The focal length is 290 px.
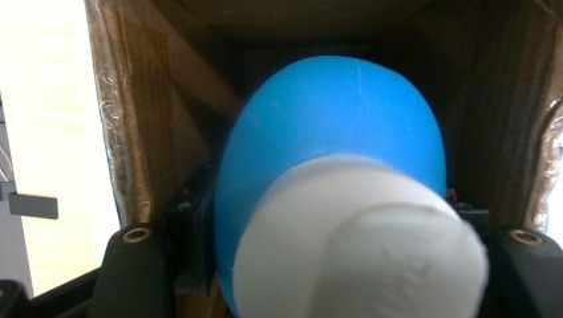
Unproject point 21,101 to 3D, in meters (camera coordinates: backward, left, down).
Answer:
(-0.249, 0.227, -0.051)

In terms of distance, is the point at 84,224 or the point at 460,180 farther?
the point at 84,224

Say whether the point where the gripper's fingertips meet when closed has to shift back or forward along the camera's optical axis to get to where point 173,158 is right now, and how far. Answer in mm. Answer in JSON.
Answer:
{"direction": "back", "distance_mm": 33}

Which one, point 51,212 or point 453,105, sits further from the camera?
point 51,212

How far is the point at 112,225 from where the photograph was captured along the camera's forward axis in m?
0.264

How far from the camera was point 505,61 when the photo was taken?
0.239ft

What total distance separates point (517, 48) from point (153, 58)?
92 millimetres

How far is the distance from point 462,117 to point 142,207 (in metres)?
0.089

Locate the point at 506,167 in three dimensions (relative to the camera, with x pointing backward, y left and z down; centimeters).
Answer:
(-7.3, -5.8, 0.2)

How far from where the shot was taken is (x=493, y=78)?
0.253 feet

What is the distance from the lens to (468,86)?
0.292 feet

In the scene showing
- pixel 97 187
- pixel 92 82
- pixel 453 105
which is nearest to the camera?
pixel 453 105

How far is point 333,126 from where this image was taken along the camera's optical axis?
0.072 meters

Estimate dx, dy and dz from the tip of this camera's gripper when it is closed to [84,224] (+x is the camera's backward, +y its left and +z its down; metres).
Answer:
(-0.156, 0.196, 0.054)

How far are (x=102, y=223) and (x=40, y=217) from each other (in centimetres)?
6.4

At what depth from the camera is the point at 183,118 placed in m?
0.093

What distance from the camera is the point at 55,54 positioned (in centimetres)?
23.8

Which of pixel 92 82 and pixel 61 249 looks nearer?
pixel 92 82

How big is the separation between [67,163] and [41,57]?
0.300 ft

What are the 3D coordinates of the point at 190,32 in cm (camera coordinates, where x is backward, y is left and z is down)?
(-10.3, 3.3, -4.6)

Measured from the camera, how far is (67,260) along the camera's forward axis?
0.916 feet

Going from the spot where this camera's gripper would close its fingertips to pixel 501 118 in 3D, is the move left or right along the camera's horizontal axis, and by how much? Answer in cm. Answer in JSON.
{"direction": "right", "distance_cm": 4.7}

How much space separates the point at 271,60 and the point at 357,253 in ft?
0.635

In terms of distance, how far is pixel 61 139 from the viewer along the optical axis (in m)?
0.253

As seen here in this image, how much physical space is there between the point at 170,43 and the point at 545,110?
0.098 metres

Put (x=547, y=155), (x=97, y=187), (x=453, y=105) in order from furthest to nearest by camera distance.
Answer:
(x=97, y=187)
(x=453, y=105)
(x=547, y=155)

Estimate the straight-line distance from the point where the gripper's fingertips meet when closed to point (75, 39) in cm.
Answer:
23.9
